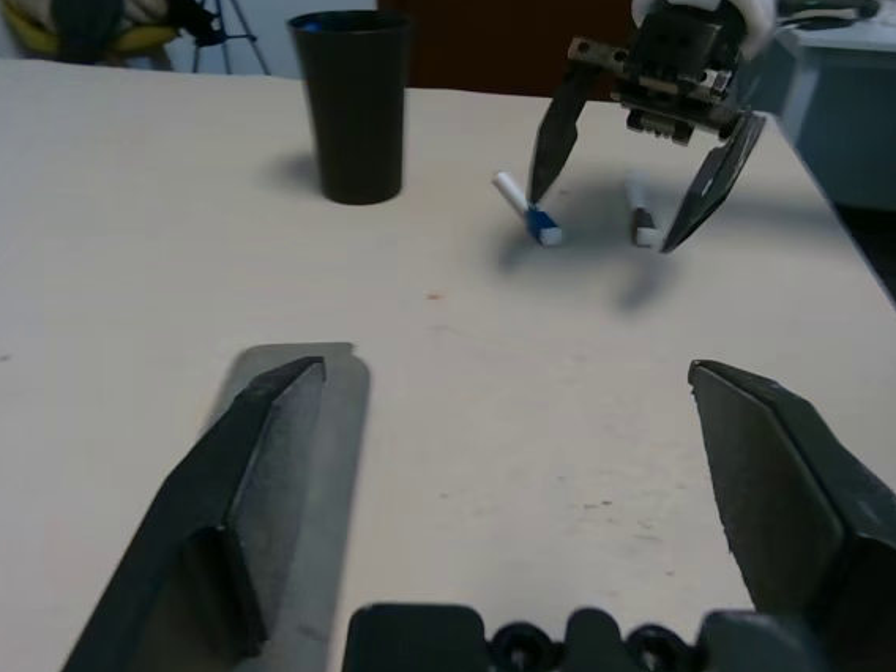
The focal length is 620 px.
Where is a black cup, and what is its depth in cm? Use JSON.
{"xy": [350, 51], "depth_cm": 37.0}
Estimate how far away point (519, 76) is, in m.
2.006
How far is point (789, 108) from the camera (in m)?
1.342
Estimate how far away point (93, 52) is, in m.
1.375
